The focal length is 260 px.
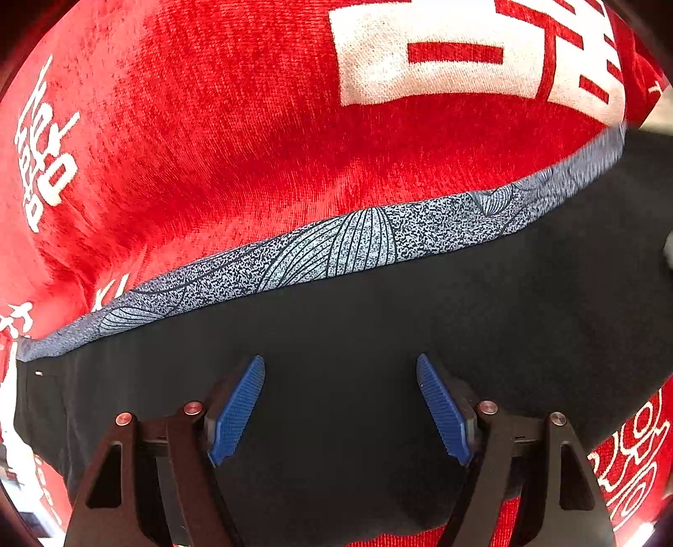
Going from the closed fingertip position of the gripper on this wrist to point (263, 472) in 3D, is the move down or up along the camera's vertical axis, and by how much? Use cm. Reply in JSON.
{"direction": "down", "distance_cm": 6.5}

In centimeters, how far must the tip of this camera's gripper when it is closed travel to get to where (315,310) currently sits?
2.5

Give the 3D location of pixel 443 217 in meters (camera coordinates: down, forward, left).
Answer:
(-0.038, 0.143, -0.065)

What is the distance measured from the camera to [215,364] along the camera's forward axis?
136 mm

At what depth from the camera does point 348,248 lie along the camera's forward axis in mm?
147

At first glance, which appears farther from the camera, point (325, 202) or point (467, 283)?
point (325, 202)

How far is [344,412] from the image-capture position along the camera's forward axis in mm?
114

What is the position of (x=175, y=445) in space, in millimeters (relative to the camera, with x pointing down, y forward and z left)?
(49, 53, 48)

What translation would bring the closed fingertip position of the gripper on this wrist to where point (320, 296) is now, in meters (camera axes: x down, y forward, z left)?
(-0.025, 0.017, 0.009)

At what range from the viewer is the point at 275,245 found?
14.6 centimetres

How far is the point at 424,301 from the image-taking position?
13.4 centimetres

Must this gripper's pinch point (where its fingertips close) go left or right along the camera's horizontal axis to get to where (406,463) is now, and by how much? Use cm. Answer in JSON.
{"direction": "right", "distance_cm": 3.4}

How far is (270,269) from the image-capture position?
5.93 inches

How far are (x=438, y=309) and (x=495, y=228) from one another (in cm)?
7.3

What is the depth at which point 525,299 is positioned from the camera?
0.123 metres

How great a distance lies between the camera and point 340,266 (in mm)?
152

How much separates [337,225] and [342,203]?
0.146 feet

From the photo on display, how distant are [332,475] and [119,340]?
0.204 metres

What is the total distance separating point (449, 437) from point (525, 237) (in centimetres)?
14.4

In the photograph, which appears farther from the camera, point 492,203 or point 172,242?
point 172,242

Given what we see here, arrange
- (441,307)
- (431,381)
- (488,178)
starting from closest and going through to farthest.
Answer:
(431,381), (441,307), (488,178)

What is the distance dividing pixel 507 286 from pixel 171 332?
8.80 inches

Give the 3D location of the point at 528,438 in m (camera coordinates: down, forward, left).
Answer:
(0.052, 0.055, -0.063)

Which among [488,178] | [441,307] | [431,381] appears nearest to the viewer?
[431,381]

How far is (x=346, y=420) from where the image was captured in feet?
0.368

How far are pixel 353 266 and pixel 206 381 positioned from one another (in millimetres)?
114

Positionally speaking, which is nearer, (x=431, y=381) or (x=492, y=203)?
(x=431, y=381)
